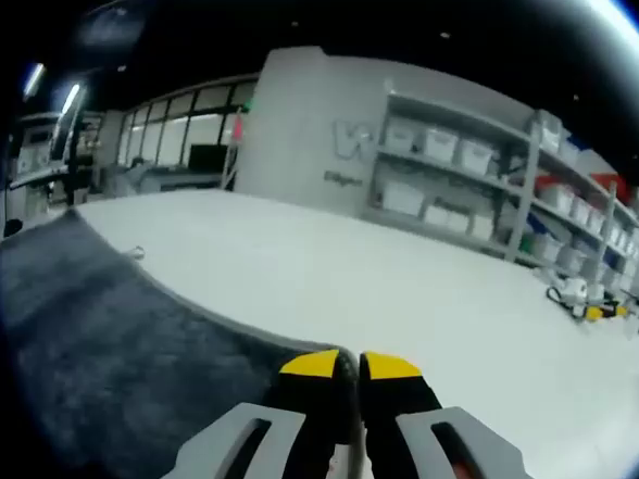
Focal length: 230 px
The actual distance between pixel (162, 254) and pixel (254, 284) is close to 16.6 cm.
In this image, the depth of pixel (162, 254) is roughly 29.7 cm.
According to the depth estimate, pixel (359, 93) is 228.6 cm from the camera.
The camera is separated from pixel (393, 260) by 49.4 cm.
